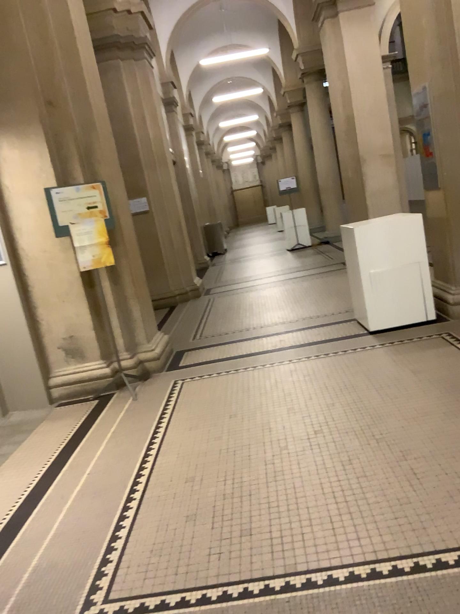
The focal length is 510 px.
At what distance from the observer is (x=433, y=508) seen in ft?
7.07

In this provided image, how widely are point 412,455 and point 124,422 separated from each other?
208 centimetres

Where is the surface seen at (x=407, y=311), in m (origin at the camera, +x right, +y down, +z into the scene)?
(1.62, 0.06, 4.71)

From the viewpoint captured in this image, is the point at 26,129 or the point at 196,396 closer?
the point at 196,396

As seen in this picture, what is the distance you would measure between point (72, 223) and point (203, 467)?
243 cm

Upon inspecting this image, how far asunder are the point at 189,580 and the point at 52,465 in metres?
1.59

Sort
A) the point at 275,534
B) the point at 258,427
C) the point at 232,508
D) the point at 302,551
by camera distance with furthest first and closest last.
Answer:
1. the point at 258,427
2. the point at 232,508
3. the point at 275,534
4. the point at 302,551

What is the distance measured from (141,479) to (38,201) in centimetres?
265

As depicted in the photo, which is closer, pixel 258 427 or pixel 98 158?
pixel 258 427

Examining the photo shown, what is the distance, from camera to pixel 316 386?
3.74 meters

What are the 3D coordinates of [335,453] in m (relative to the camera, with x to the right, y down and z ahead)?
(0.56, 0.79, 2.74)

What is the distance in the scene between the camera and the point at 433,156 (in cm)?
460

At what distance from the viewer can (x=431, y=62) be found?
4465 mm

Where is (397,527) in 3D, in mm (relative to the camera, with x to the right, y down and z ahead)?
(676, 900, 2080)

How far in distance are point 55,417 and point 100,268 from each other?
1.35 meters

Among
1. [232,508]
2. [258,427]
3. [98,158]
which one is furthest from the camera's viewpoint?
[98,158]

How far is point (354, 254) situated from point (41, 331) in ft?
9.60

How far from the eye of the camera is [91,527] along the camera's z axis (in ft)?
8.24

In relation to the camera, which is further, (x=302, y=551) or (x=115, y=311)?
(x=115, y=311)

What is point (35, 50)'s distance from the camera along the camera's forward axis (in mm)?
4270

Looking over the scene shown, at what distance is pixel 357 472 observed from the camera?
2.53 m

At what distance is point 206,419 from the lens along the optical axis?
139 inches

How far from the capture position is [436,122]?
4480mm
